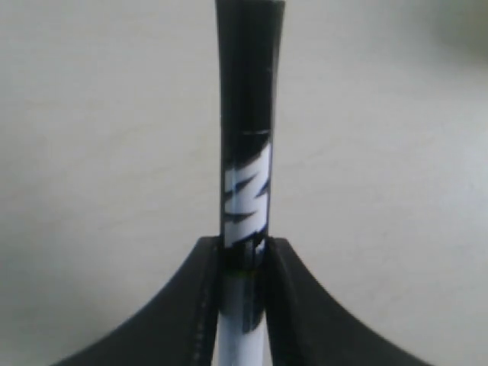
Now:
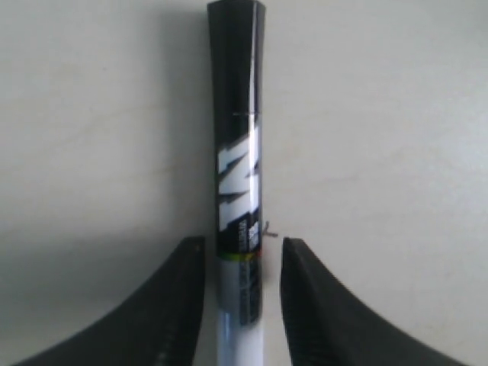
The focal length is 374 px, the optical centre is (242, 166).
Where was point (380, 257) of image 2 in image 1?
[317, 220]
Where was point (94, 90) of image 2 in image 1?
[99, 118]
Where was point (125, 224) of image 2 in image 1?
[126, 211]
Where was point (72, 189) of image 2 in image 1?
[87, 188]
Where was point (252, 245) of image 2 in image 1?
moved
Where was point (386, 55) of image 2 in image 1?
[296, 77]
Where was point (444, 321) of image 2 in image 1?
[377, 268]
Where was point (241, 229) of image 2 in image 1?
moved
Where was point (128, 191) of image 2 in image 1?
[127, 186]
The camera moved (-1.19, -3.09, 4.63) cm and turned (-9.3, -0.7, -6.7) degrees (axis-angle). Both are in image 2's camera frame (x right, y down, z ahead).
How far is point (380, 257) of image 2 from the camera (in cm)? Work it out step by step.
In image 1: (317, 220)
Lens distortion: small
With the camera's turn undone = (317, 220) rotated by (9.3, 0.7, 6.7) degrees = (318, 168)
Shift in y = 168 - 257 = -89 px
Pixels from centre = 168 - 166 = 2 px
Depth = (focal length * move down - pixels from centre * move ahead) / shift = (374 * (-3.09) - 2 * 4.63) / (-89) = (-1155.66 - 9.26) / (-89) = -1164.92 / (-89) = 13.1 cm
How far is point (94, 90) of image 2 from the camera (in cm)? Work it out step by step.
In image 1: (99, 118)
Lens distortion: small
With the camera's turn undone = (99, 118) rotated by (9.3, 0.7, 6.7) degrees = (109, 38)
Shift in y = 38 - 90 = -52 px
Pixels from centre = 38 - 166 = -128 px
Depth = (focal length * move down - pixels from centre * move ahead) / shift = (374 * (-3.09) - (-128) * 4.63) / (-52) = (-1155.66 - (-592.64)) / (-52) = -563.02 / (-52) = 10.8 cm
